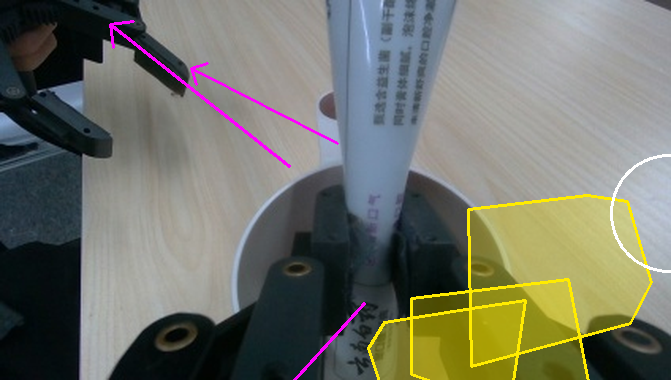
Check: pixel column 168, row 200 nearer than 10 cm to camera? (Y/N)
N
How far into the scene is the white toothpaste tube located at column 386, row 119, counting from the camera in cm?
7.2
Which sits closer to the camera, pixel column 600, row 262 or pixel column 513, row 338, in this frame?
pixel column 513, row 338
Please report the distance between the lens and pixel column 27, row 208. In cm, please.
119.2
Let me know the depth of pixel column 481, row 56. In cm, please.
33.6
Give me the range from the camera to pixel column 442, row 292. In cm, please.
7.8
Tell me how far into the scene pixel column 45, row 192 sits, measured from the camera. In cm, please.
123.1
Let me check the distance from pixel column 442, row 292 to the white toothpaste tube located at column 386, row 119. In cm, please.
4.0
